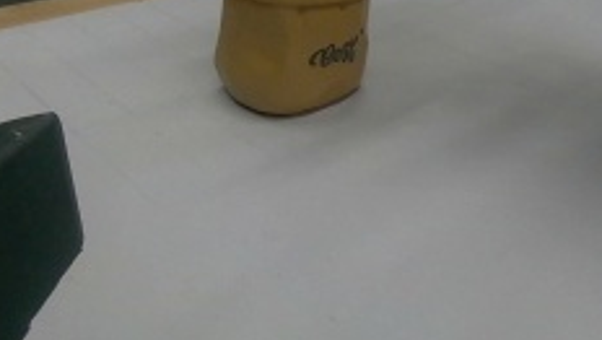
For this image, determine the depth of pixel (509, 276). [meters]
Looking through the camera, pixel (509, 276) is about 0.207 m away.
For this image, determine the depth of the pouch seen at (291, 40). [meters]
Looking through the camera, the pouch seen at (291, 40) is about 0.269 m away.
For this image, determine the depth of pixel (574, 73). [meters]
Looking through the camera, pixel (574, 73) is about 0.356 m away.
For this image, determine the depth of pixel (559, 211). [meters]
Looking through the camera, pixel (559, 211) is about 0.241 m away.
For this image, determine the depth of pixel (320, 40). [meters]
Looking through the camera, pixel (320, 40) is about 0.274 m away.
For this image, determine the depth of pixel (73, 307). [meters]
Looking through the camera, pixel (73, 307) is about 0.188 m away.
